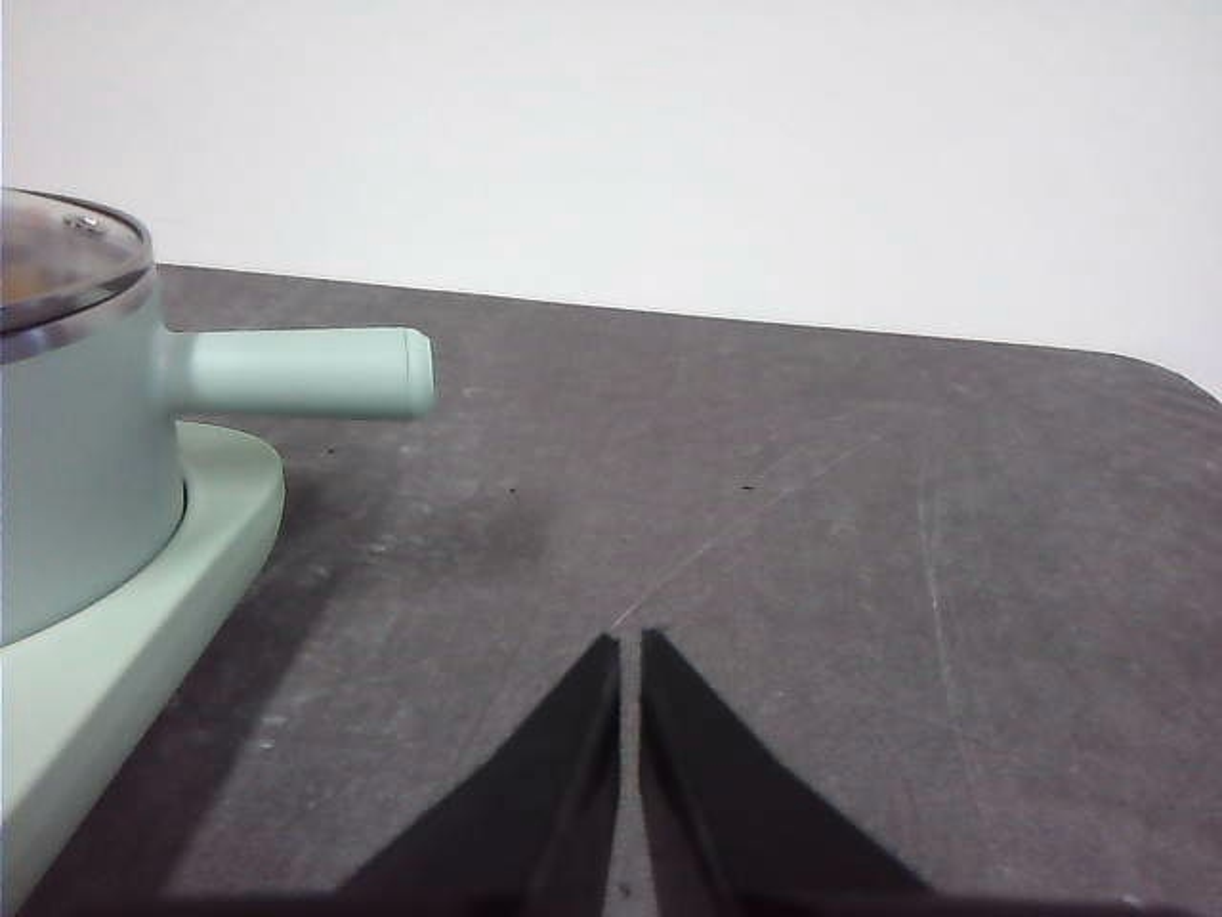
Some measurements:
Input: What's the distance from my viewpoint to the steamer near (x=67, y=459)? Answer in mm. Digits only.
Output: 236
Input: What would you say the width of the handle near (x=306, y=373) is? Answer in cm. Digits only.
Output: 2.9
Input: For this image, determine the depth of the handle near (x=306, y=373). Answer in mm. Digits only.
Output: 281
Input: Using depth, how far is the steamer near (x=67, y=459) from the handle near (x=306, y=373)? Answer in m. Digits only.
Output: 0.071
